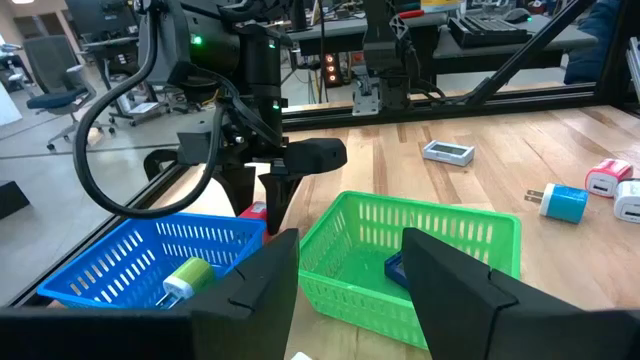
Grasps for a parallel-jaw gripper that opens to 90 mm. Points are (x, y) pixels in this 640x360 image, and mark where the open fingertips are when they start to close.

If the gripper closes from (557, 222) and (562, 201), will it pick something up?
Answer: Yes

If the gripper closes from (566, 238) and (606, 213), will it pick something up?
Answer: No

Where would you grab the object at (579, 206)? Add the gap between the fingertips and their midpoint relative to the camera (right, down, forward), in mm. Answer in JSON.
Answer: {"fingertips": [[517, 200], [610, 216]], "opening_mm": 77, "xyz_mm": [239, 25, 322]}

